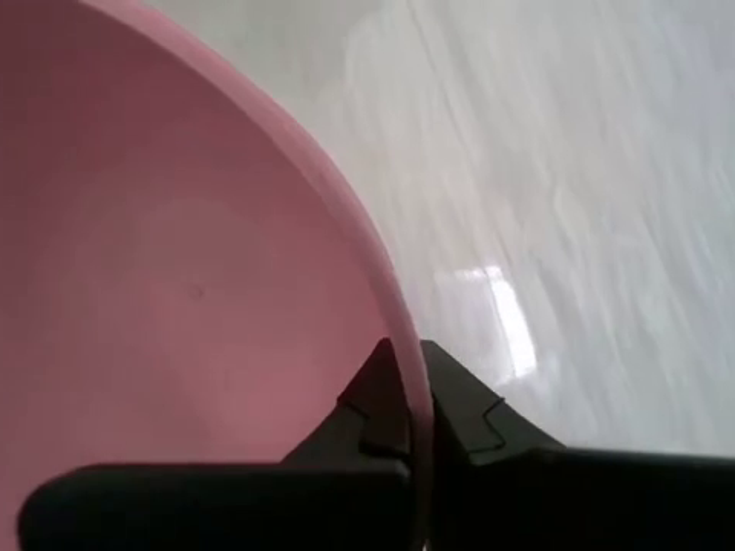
is the camera less than 13 inches away from the point at 659,158
Write 1 for yes and 0 for no. 1
is the camera less than 4 inches away from the point at 542,25
Write 1 for yes and 0 for no. 0
is the camera less than 20 inches away from the point at 525,104
Write 1 for yes and 0 for no. 1
is the camera less than 10 inches away from the point at 542,204
Write 1 for yes and 0 for no. 1
is the camera less than 10 inches away from the point at 593,423
Write 1 for yes and 0 for no. 1
is the camera less than 19 inches away from the point at 515,88
Write 1 for yes and 0 for no. 1
distance from camera to the point at 190,257? Roughly 4.8 inches
What's the as-the-crow-flies distance from the point at 515,88 to the point at 593,423? Roughly 5.4 inches
